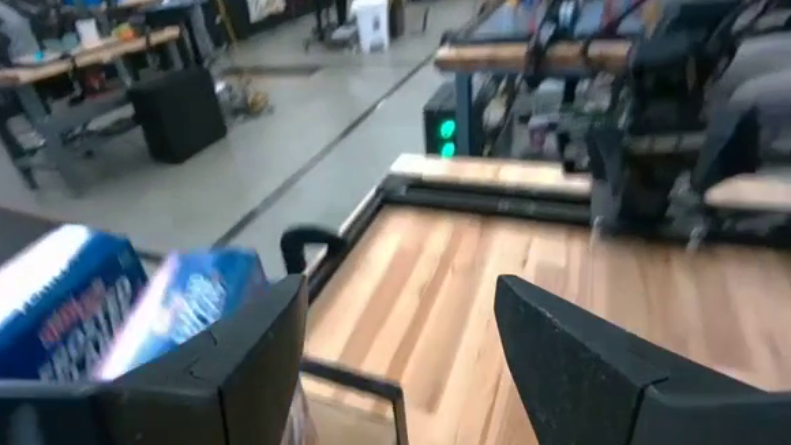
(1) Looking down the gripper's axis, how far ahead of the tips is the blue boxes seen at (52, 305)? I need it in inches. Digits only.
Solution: 2.0
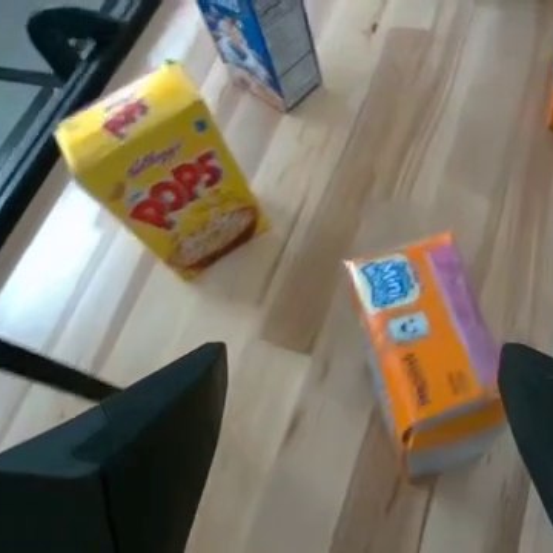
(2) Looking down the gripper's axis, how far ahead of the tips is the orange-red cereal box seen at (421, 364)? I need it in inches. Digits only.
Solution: 1.8
